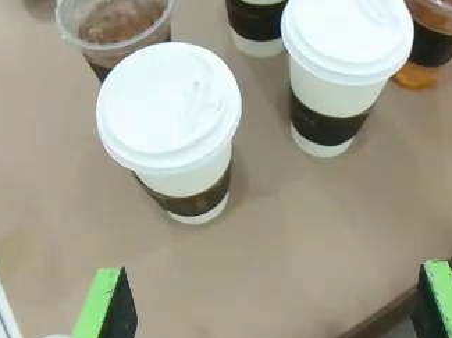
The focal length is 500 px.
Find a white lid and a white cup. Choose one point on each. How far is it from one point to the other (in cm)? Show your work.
White lid: at (346, 25), depth ~ 32.3 cm
White cup: at (167, 107), depth ~ 28.9 cm
Difference across the image ~ 12.2 cm
Depth difference = 32.3 - 28.9 = 3.4 cm
Distance = sqrt(difference across the image**2 + depth difference**2) = sqrt(12.2**2 + 3.4**2) = 12.7 cm
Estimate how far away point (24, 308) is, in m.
0.385
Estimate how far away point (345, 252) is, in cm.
42.4
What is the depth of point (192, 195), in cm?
34.3
